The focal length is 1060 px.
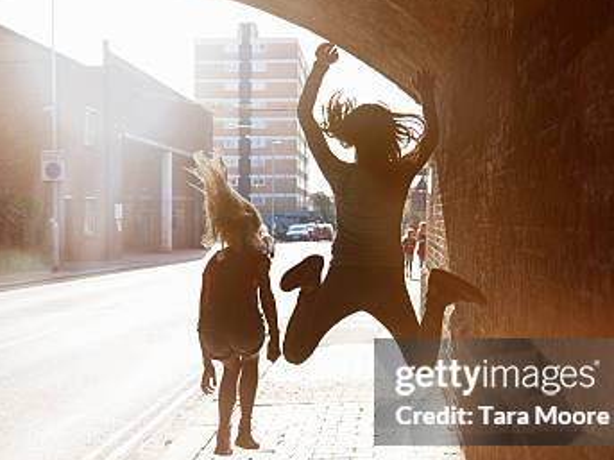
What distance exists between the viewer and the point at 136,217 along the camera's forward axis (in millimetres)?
56569

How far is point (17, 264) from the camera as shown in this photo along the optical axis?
37.5 meters

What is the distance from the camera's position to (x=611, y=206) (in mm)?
3063

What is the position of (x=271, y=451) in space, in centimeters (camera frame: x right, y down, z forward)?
(-27, 165, 784)

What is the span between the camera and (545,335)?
4.06 metres

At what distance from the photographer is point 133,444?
27.8 feet

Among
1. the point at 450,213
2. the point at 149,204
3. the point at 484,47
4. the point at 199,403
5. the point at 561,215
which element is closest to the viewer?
the point at 561,215

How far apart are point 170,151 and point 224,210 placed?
187 ft

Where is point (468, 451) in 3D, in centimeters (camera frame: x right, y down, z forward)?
(107, 147, 703)

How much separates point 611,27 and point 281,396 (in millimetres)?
7936

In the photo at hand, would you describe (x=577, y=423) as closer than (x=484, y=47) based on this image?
Yes

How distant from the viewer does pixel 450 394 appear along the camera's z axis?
8666mm

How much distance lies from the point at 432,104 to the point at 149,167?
5504 cm

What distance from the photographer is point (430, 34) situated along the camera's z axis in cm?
778

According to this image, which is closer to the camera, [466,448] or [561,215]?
[561,215]

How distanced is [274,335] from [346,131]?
7.39ft

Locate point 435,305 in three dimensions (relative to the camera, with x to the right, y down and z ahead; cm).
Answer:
(52, 30, 428)

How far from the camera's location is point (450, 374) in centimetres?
820

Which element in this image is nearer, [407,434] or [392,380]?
[407,434]

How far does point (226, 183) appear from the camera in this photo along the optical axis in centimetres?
571

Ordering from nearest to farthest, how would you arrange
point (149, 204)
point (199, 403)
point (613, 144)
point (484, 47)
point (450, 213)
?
point (613, 144) < point (484, 47) < point (450, 213) < point (199, 403) < point (149, 204)

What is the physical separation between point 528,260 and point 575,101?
1112 millimetres

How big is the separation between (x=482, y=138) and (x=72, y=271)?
32.0 metres
